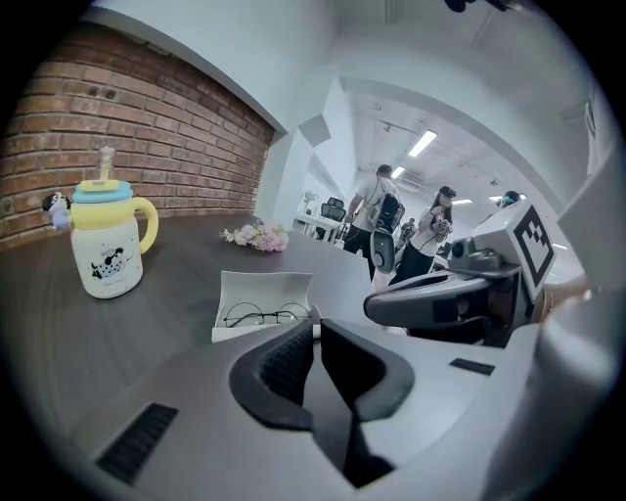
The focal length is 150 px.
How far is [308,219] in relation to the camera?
1847 mm

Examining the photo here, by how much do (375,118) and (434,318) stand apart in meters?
3.666

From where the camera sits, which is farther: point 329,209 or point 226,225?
point 329,209

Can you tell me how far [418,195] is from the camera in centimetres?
424.0

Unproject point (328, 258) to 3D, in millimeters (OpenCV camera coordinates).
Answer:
(54, 39, 575)

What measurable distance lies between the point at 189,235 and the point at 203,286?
0.265 metres

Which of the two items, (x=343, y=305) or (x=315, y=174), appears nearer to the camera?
(x=343, y=305)

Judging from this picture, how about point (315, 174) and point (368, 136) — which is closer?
point (315, 174)

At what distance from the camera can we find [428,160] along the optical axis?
301.8 centimetres

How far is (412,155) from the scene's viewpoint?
2.772 m

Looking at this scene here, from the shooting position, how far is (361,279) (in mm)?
477

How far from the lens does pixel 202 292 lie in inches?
8.44

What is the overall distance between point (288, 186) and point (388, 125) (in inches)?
111.84

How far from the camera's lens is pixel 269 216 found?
1140mm

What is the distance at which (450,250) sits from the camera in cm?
318.4

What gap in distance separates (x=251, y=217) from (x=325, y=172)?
1793 millimetres

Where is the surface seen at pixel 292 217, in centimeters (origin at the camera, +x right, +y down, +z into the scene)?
(-21.8, -32.0, 148.1)
